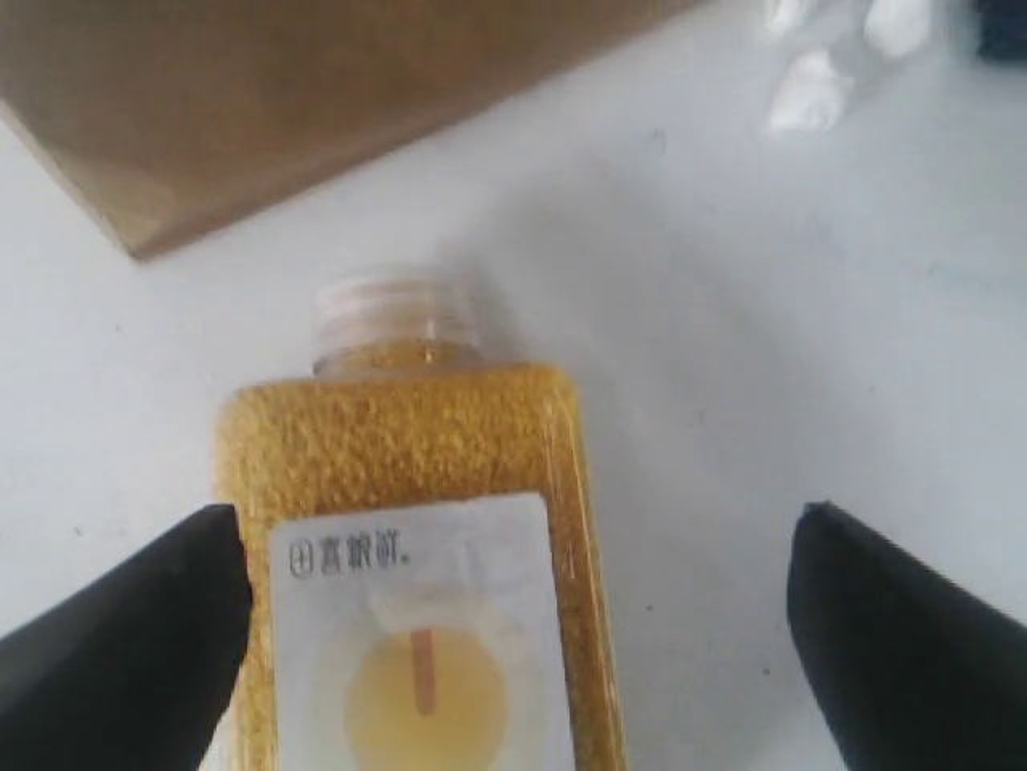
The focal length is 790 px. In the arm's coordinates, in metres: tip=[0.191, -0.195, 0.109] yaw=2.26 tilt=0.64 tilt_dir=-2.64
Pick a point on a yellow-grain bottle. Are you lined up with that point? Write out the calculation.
Yellow-grain bottle: at (409, 466)
Spot straight below the gripper: (489, 562)
Gap right in the image ≈ -0.016 m
Gap up in the image ≈ 0.020 m
Image right, in the arm's axes = (cos(yaw), sin(yaw)) = (cos(2.26), sin(2.26)) = (-0.636, 0.772)
Image up, in the arm's axes = (-sin(yaw), cos(yaw)) = (-0.772, -0.636)
Move = gap right × image right + gap up × image up = -0.016 × (-0.636, 0.772) + 0.020 × (-0.772, -0.636) = (-0.005, -0.025) m
Goal = tip + move = (0.191, -0.195) + (-0.005, -0.025) = (0.186, -0.220) m
Distance to move = √((-0.005)² + (-0.025)²) = 0.025 m
Lined up (within 0.02 m)? 0.025 ≥ 0.02, so no
